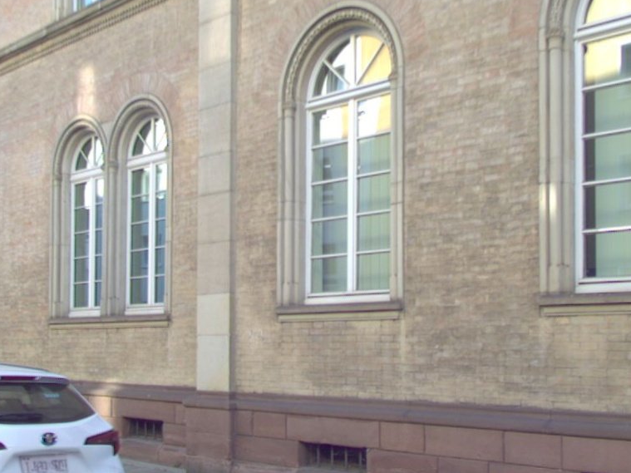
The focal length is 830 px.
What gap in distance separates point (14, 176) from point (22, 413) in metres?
8.57

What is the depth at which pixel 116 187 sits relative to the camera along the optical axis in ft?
36.4

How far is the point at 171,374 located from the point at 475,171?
4.70 meters

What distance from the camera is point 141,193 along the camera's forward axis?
11.4 metres

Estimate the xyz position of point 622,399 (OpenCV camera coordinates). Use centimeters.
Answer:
(223, 116, 606)

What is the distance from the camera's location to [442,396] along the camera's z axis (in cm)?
702

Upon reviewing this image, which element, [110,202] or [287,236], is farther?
[110,202]

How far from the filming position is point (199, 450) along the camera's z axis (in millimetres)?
8723

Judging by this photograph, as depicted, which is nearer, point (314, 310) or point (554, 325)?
point (554, 325)

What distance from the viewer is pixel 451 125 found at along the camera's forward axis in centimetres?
728

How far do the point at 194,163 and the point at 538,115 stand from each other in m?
4.51

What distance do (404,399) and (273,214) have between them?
2386mm

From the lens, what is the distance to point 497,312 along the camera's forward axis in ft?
22.3

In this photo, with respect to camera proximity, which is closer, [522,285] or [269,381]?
[522,285]

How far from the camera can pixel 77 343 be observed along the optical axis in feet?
37.2

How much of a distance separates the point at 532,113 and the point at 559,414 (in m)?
2.30

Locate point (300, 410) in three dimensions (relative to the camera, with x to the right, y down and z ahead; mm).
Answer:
(-143, 1642, 7947)

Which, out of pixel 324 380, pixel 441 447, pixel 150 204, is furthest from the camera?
pixel 150 204

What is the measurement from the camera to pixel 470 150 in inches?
279

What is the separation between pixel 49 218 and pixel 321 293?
5420 mm

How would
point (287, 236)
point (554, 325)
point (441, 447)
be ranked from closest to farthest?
point (554, 325) → point (441, 447) → point (287, 236)

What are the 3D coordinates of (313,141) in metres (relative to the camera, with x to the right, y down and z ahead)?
(-0.03, -0.94, 8.68)

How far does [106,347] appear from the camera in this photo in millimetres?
10823
